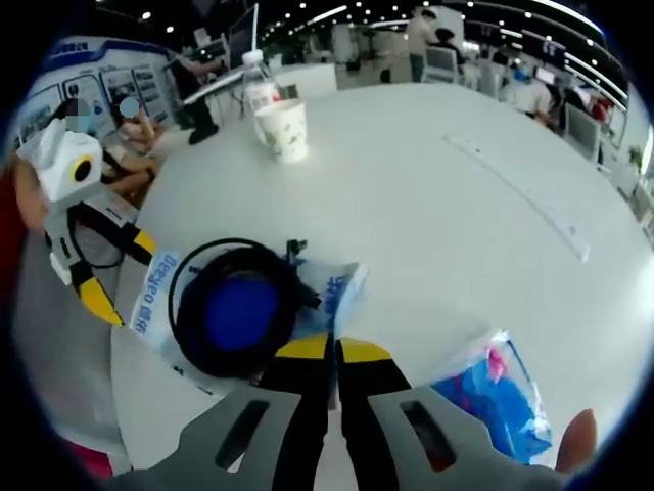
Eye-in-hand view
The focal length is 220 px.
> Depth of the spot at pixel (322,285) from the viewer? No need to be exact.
15 cm
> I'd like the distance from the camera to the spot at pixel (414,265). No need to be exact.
17 cm
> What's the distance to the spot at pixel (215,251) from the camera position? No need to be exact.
20 cm
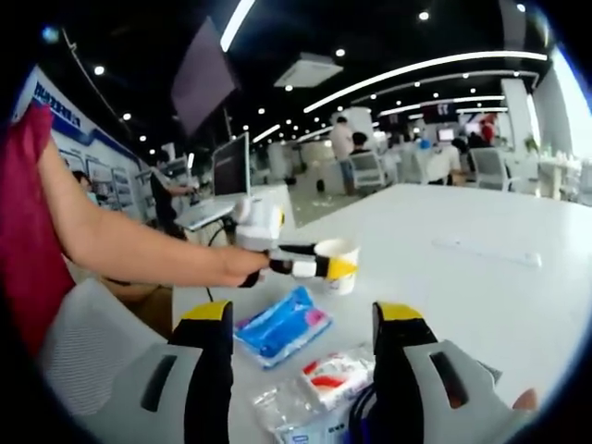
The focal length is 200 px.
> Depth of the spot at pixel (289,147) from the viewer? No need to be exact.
483 cm
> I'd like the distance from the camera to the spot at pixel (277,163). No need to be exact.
492 cm
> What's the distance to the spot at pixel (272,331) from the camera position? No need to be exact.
26 cm
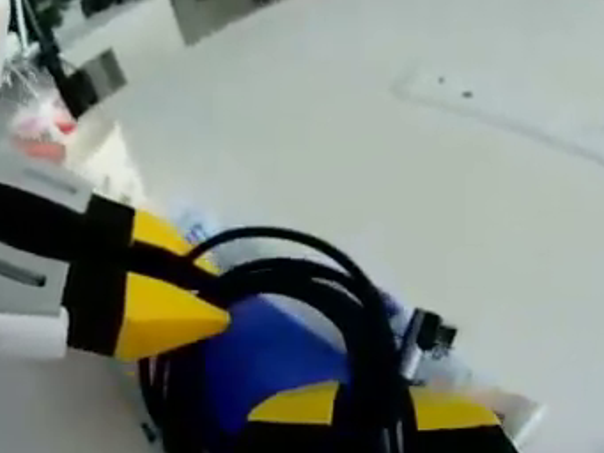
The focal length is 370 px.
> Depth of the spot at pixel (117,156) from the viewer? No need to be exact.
23 cm
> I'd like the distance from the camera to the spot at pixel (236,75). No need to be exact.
43 cm
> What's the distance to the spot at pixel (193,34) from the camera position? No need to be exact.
346 cm
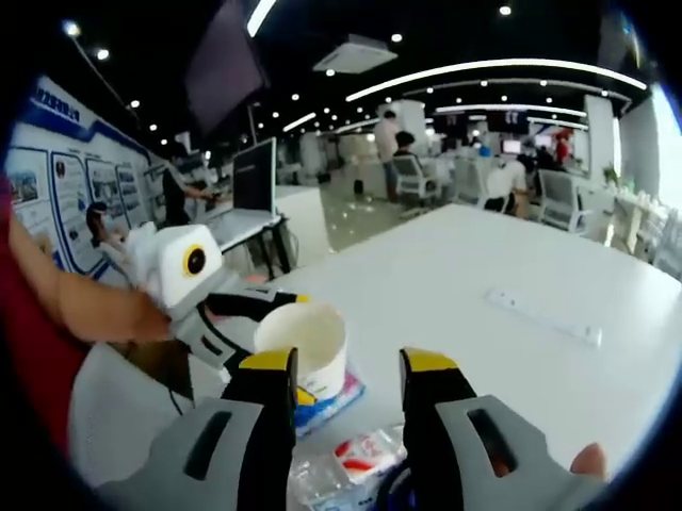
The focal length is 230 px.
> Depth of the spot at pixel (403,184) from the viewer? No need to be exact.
276 cm
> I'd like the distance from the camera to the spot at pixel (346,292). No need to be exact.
52 cm
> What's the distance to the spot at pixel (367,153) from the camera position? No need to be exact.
459 cm
